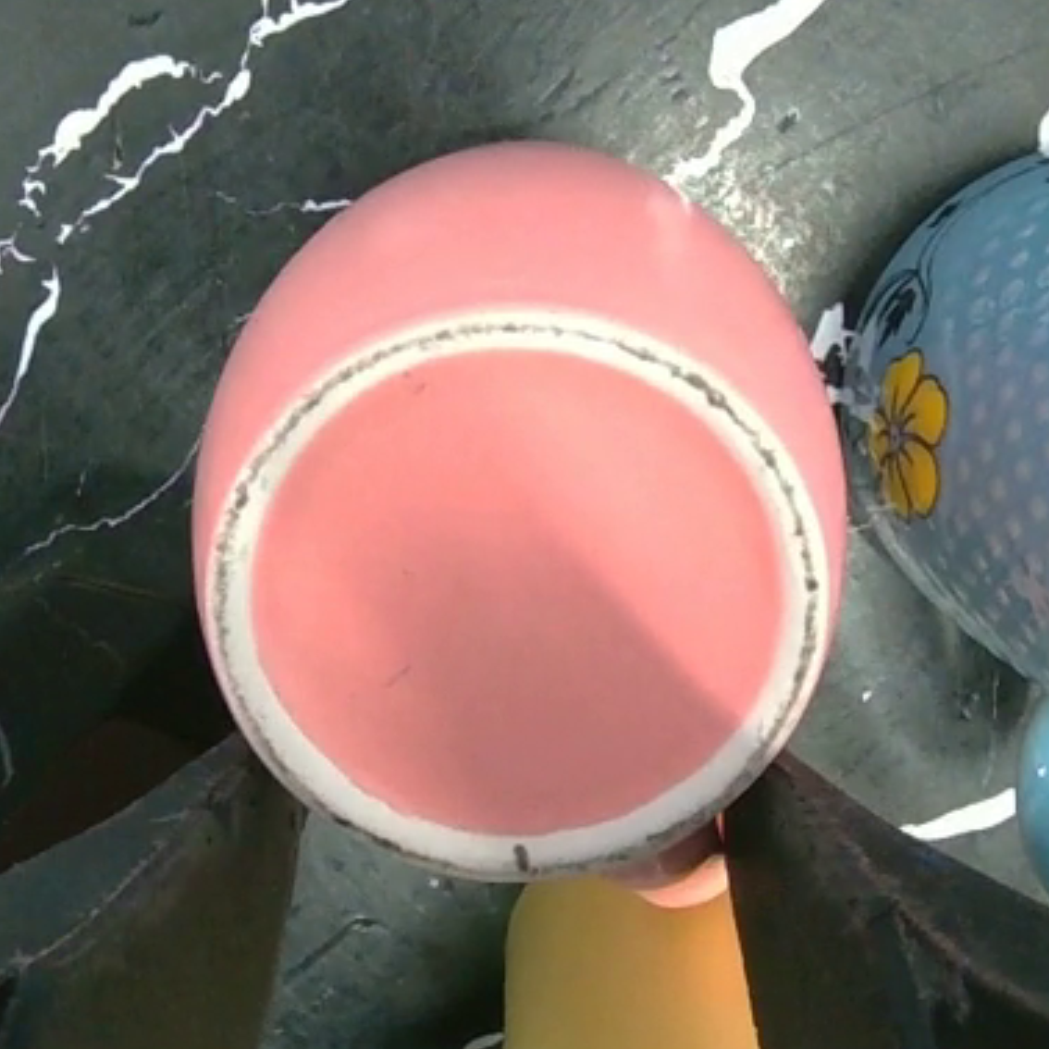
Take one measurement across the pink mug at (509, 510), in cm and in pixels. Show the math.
Actual span ≈ 5.7 cm
Opposite edges: (198, 510), (842, 510)
Span in the image = 842 - 198 = 644 px
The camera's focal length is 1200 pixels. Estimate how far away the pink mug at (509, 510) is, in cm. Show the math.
Depth = focal length · actual span / span in the image = 1200 · 5.7 / 644 = 10.6 cm
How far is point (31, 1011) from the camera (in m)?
0.071
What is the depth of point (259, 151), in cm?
19.2
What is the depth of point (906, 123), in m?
0.189
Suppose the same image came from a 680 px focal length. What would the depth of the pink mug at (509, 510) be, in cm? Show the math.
Depth = focal length · actual span / span in the image = 680 · 5.7 / 644 = 6.0 cm
